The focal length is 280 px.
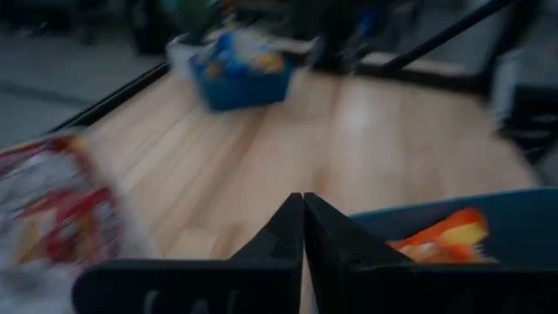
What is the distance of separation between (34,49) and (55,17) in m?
0.549

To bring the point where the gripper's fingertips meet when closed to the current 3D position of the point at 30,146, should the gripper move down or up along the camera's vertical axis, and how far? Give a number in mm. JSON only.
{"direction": "up", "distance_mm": 32}

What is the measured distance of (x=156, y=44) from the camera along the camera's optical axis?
121.68 inches

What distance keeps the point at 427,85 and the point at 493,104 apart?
0.524 feet

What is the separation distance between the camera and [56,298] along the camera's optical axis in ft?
0.571

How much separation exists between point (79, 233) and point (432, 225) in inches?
10.89

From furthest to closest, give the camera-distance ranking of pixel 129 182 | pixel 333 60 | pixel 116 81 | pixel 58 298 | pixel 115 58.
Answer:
pixel 115 58 → pixel 116 81 → pixel 333 60 → pixel 129 182 → pixel 58 298

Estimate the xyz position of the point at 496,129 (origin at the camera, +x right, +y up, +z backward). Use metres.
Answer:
(0.454, 0.064, -0.588)

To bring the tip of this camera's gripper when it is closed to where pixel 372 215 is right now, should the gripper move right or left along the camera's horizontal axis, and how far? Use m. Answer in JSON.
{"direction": "right", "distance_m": 0.058}

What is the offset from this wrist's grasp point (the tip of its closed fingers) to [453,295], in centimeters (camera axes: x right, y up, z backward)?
(1.2, 0.2, 7.4)

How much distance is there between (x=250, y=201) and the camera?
0.376 meters

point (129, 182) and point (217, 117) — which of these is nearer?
point (129, 182)

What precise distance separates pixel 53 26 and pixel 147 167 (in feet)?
13.299

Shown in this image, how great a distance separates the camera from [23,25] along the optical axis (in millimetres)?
3141

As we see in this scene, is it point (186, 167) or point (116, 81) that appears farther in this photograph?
point (116, 81)

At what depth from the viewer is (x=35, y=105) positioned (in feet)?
6.837

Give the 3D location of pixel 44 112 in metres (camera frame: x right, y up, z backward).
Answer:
(-1.707, 0.338, -2.011)

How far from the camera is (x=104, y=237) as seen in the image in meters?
0.224

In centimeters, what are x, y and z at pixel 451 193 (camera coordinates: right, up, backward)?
(25.5, -5.0, -42.0)

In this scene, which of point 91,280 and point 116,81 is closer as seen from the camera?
point 91,280

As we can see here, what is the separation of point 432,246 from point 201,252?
0.228 metres

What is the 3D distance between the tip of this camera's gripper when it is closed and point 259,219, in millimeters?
253

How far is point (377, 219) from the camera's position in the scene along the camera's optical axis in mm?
213

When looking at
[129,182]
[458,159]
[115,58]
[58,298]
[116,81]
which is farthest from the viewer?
[115,58]

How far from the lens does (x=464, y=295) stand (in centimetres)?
3.5

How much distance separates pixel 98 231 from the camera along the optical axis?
8.83 inches

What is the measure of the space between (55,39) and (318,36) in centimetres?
375.3
